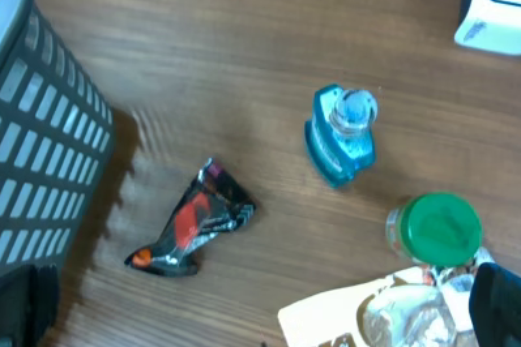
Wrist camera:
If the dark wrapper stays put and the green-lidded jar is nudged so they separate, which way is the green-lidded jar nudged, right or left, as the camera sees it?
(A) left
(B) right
B
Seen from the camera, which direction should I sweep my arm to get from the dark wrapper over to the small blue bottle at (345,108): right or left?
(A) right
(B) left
A
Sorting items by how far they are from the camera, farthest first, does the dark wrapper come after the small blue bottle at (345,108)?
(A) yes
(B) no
B
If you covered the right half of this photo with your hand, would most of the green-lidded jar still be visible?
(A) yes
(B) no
B
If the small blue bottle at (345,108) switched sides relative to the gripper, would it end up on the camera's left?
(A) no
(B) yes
B
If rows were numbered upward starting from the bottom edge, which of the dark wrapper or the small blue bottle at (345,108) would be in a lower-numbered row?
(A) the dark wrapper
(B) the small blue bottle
A
